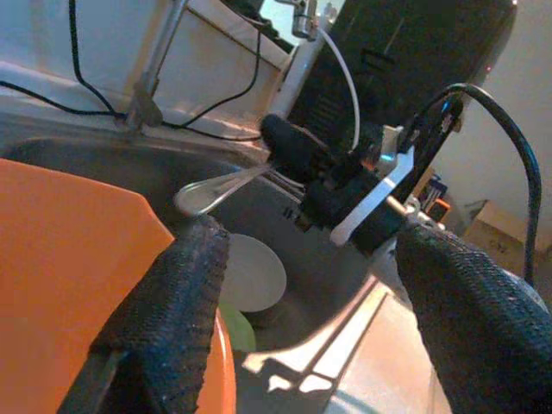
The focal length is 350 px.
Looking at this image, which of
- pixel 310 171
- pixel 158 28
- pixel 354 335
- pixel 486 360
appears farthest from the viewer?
pixel 158 28

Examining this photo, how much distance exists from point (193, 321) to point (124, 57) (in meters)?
0.564

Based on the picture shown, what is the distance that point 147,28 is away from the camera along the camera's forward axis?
0.525m

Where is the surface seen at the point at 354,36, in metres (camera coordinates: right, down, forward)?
(0.156, -0.347, 0.698)

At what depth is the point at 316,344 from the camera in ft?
0.947

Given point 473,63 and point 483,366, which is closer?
point 483,366

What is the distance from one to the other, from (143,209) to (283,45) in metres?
0.688

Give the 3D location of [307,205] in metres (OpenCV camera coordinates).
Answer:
(0.024, -0.002, 0.271)

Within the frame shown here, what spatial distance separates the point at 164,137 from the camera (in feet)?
1.959

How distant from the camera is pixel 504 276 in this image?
0.226 feet

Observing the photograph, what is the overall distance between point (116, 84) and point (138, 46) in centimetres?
6.8

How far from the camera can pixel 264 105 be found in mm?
886

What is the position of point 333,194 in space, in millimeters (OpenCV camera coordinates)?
(41, -10, 255)

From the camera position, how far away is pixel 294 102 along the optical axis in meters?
0.759

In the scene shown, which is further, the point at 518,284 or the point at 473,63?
the point at 473,63

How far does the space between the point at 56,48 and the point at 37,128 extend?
0.409 ft

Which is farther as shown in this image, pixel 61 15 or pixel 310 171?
pixel 61 15

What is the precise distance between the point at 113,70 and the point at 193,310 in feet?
1.838

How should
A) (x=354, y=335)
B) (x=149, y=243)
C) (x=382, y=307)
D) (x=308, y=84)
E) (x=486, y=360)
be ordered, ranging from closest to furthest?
(x=486, y=360) → (x=149, y=243) → (x=354, y=335) → (x=382, y=307) → (x=308, y=84)

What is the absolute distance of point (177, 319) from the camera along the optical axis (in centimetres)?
6.2

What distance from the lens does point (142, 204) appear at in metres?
0.211

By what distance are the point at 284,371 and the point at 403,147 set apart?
0.591ft

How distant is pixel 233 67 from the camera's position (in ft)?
2.373
